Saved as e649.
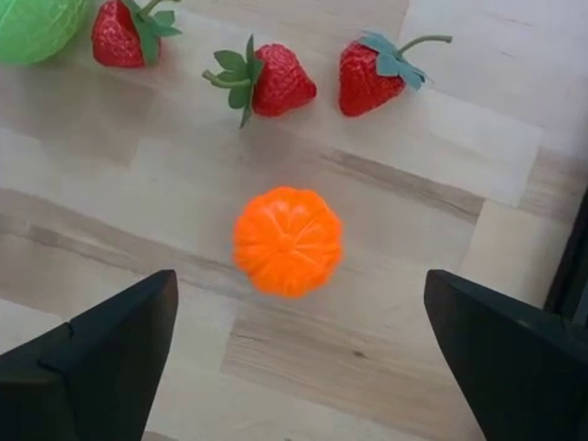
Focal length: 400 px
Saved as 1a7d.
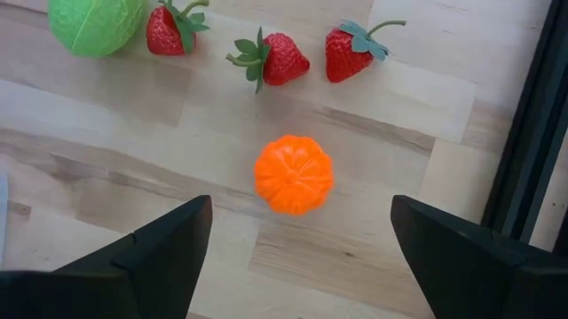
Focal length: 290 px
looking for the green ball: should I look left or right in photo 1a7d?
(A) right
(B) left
(B)

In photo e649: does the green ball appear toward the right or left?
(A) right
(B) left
(B)

